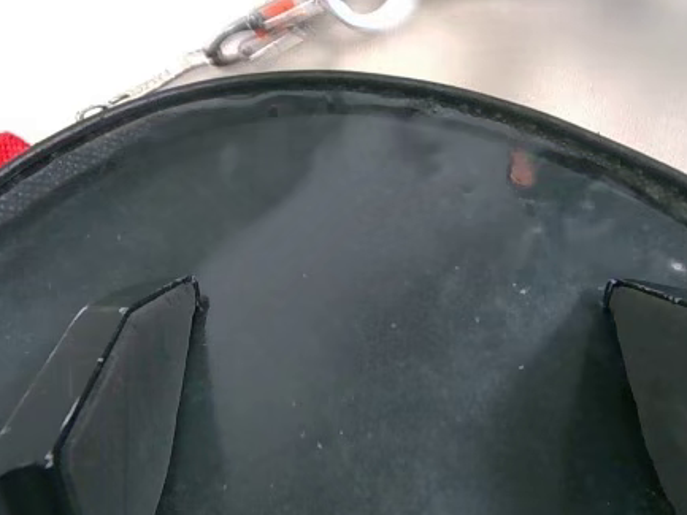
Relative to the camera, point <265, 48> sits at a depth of 13.8 centimeters.
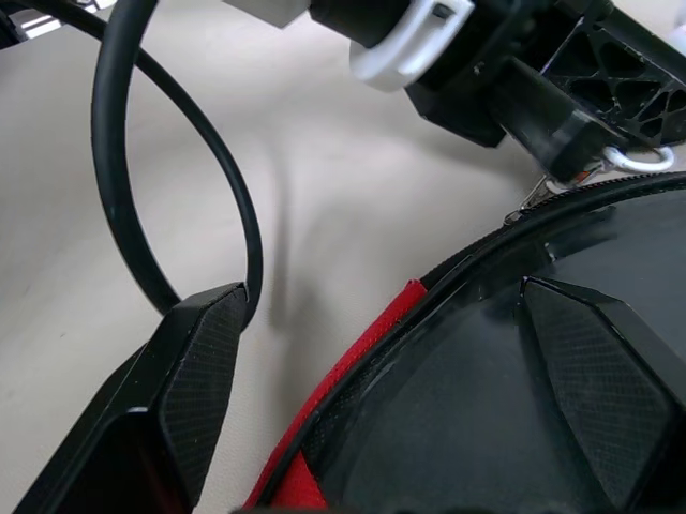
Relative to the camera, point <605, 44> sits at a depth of 10.9 centimeters.
